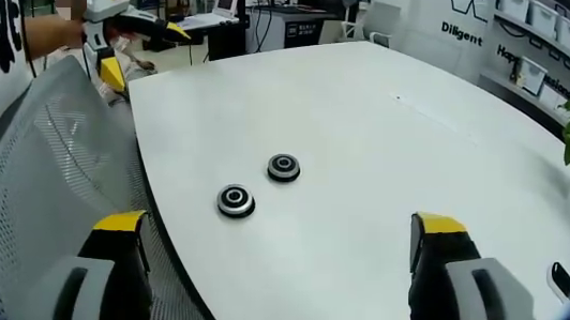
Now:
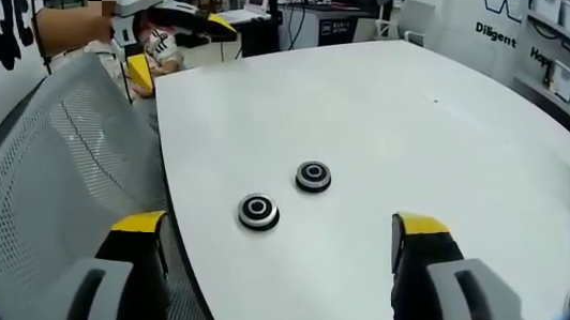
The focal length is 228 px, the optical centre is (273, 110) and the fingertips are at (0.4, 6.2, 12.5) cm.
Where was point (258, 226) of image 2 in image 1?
[235, 214]
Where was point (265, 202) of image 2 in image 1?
[241, 192]
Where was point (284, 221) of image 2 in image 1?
[259, 208]
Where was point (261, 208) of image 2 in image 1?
[238, 197]
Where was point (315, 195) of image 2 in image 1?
[286, 184]
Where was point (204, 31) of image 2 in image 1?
[163, 38]
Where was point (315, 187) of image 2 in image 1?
[285, 177]
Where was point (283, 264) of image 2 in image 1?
[262, 248]
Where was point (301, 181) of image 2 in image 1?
[272, 172]
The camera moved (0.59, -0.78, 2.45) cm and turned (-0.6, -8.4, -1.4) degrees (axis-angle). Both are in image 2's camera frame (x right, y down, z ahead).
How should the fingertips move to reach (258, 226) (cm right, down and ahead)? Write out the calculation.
Same point in image 1: (235, 214)
Lens distortion: too large to triangulate
Depth ≈ 21.0 cm
Right of the camera ≈ -1.6 cm
Down from the camera ≈ 11.9 cm
From the fingertips = (right, down, depth) - fingertips = (-1.6, 11.9, 21.0) - (0.4, 6.2, 12.5) = (-2.0, 5.7, 8.5) cm
If I closed now, would that point be between the fingertips? no
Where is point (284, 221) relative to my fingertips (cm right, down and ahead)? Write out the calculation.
Same point in image 1: (259, 208)
Lens distortion: too large to triangulate
Depth ≈ 22.9 cm
Right of the camera ≈ 1.2 cm
Down from the camera ≈ 12.2 cm
From the fingertips = (right, down, depth) - fingertips = (1.2, 12.2, 22.9) - (0.4, 6.2, 12.5) = (0.8, 6.0, 10.4) cm
If I closed now, would that point be between the fingertips? no
